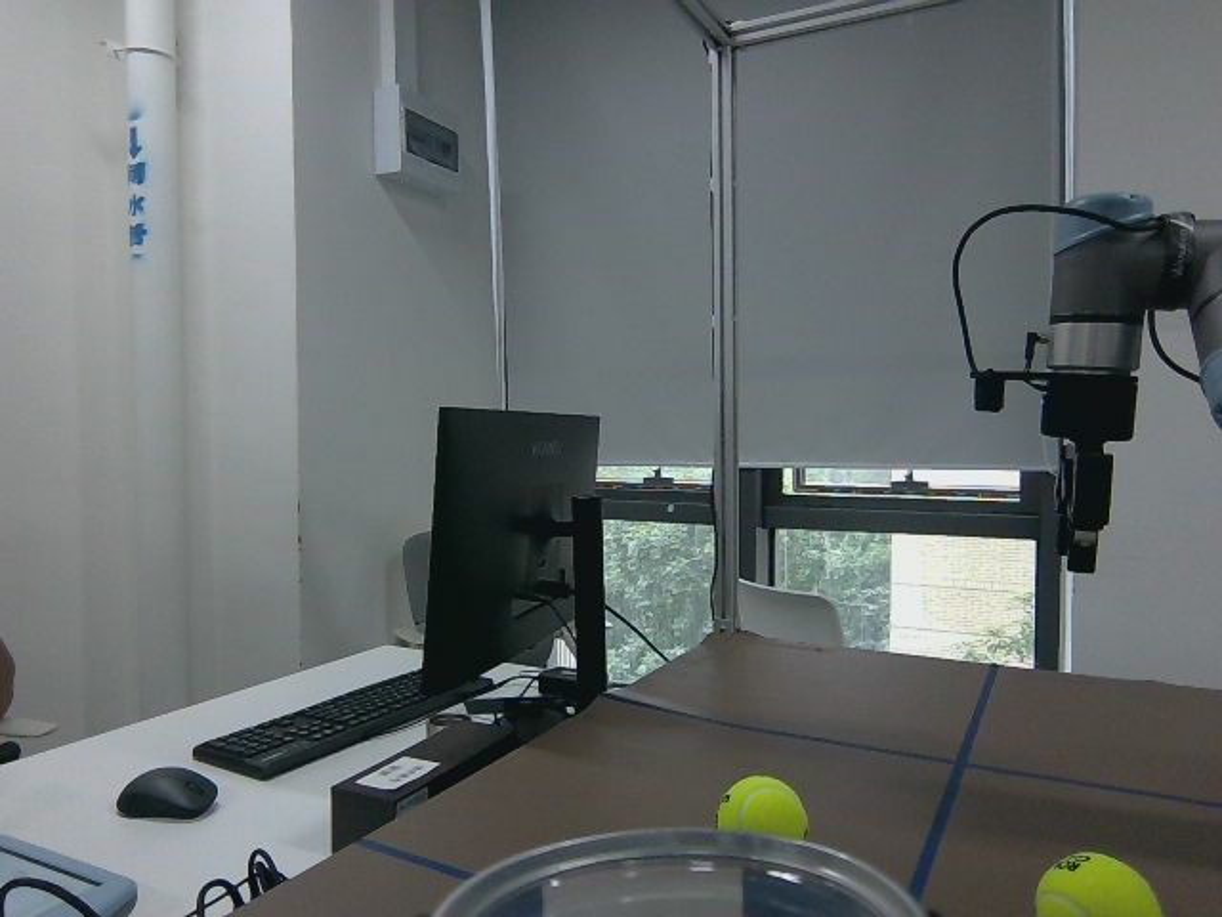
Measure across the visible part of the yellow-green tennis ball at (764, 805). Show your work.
Actual size ≈ 5.8 cm
Opposite edges: (722, 800), (803, 810)
Size in pixels = √((803 - 722)² + (810 - 800)²) = 82 px
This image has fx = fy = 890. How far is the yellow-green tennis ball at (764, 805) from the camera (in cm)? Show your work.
Depth = focal length × actual size / size in pixels = 890 × 5.8 / 82 = 63.0 cm
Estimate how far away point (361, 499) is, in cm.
248.5
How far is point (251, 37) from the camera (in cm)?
226.8
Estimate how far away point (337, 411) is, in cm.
239.2
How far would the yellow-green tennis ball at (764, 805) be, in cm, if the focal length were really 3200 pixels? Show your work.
Depth = focal length × actual size / size in pixels = 3200 × 5.8 / 82 = 226.3 cm
